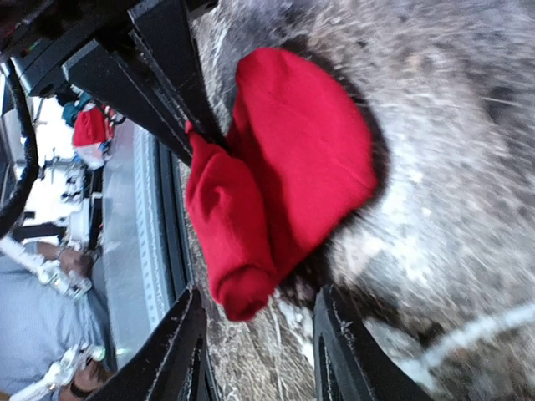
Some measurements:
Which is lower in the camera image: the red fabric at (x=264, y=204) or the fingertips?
The fingertips.

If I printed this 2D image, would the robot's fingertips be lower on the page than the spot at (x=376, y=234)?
Yes.

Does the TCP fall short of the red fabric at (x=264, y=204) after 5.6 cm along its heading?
No.

